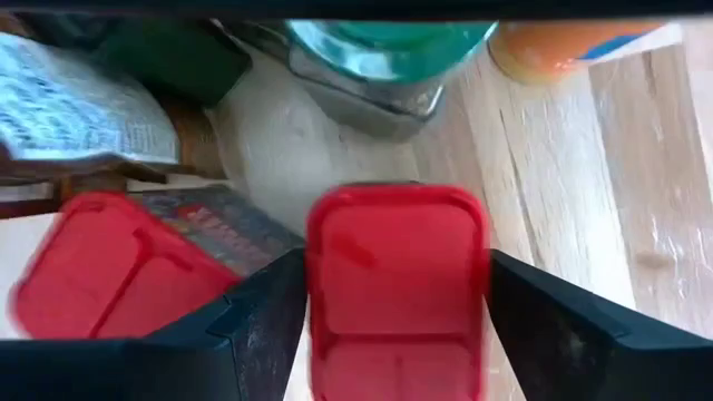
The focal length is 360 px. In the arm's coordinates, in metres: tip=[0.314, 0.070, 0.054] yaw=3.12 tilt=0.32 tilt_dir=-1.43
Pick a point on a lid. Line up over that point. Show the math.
Lid: pixel (397, 241)
Going straight down, the gripper lands at: (397, 263)
Error right in the picture ≈ 0.000 m
Error up in the picture ≈ 0.009 m
Picture right, in the arm's axes = (cos(yaw), sin(yaw)) = (cos(3.12), sin(3.12)) = (-1.000, 0.022)
Picture up, in the arm's axes = (-sin(yaw), cos(yaw)) = (-0.022, -1.000)
Move = error right × picture right + error up × picture up = 0.000 × (-1.000, 0.022) + 0.009 × (-0.022, -1.000) = (0.000, -0.009) m
Target = tip + move = (0.314, 0.070) + (0.000, -0.009) = (0.314, 0.061) m
Distance to move = √(0.000² + (-0.009)²) = 0.009 m
Lined up before moving (within 0.02 m)? 0.009 < 0.02, so yes
